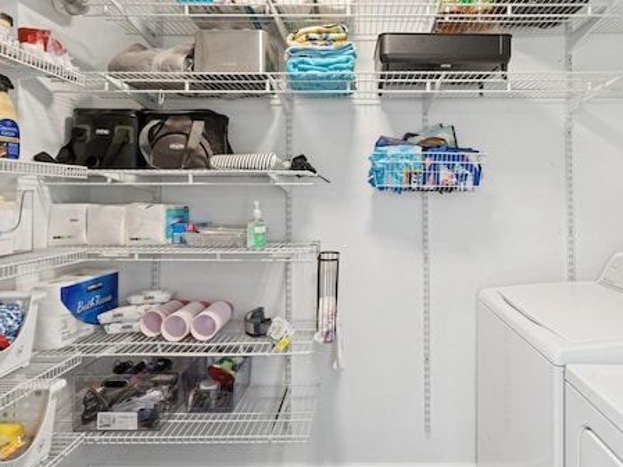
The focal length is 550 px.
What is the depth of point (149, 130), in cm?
194.9
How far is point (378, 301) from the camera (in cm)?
212.0
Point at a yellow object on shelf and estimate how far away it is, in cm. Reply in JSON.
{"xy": [3, 437], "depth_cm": 146.5}
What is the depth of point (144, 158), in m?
1.953
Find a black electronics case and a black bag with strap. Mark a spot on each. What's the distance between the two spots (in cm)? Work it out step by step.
Black electronics case: pixel (443, 51), depth ~ 176.4 cm
Black bag with strap: pixel (183, 139), depth ~ 194.0 cm
Difference across the image ~ 91.6 cm
Depth difference = 194.0 - 176.4 = 17.6 cm
Distance = sqrt(difference across the image**2 + depth difference**2) = sqrt(91.6**2 + 17.6**2) = 93.3 cm
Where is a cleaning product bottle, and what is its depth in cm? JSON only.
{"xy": [0, 121], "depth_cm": 148.4}
